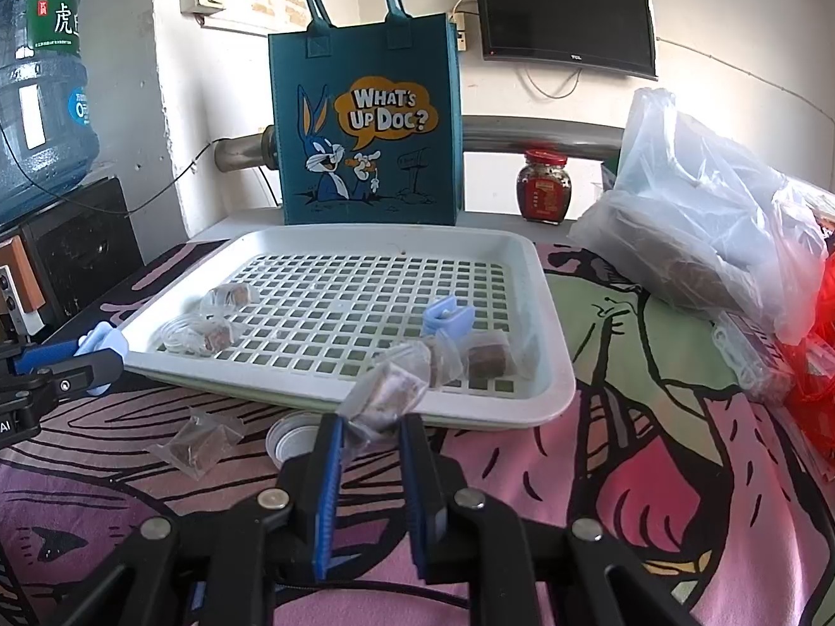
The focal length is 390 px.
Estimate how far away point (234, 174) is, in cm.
67.9
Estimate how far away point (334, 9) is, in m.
1.011
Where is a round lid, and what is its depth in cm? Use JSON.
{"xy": [539, 155], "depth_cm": 46.8}
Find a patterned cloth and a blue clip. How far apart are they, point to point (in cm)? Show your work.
Patterned cloth: pixel (658, 448), depth: about 16.7 cm
Blue clip: pixel (444, 317), depth: about 25.6 cm
Offset across the image: about 13.7 cm
Depth offset = 25.6 - 16.7 = 8.9 cm
Straight-line distance = sqrt(offset across the image^2 + depth offset^2) = sqrt(13.7^2 + 8.9^2) = 16.3 cm
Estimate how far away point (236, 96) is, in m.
0.633
